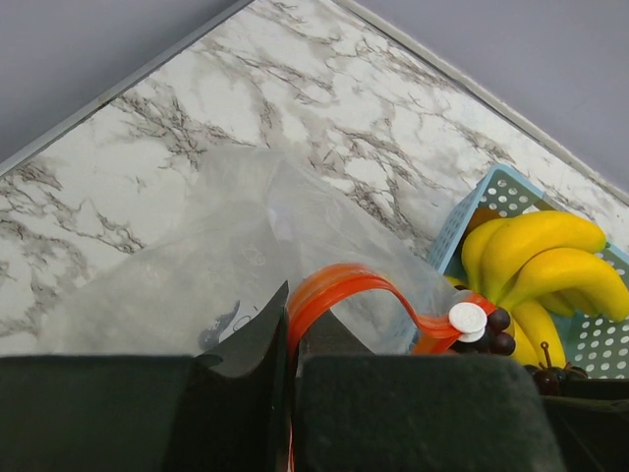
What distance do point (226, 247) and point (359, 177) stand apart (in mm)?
179

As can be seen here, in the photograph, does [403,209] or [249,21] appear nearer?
[403,209]

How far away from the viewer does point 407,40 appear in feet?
1.969

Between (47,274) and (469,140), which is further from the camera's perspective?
(469,140)

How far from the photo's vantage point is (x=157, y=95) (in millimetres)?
416

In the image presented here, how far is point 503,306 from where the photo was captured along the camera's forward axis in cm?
33.6

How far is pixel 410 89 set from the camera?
21.66 inches

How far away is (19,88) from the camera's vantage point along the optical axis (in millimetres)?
343

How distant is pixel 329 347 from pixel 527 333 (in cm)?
38.0

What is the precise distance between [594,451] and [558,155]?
509 millimetres

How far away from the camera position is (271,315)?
105mm

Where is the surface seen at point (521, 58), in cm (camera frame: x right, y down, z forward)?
(29.8, -26.8, 55.9)

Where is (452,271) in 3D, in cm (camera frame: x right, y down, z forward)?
(14.8, 3.4, 42.3)

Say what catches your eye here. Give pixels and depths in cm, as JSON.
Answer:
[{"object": "bag", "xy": [197, 257], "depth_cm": 35.5}]

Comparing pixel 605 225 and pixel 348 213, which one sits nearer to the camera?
pixel 348 213

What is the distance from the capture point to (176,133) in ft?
1.323

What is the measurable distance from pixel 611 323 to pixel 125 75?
0.605 metres

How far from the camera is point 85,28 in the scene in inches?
14.33
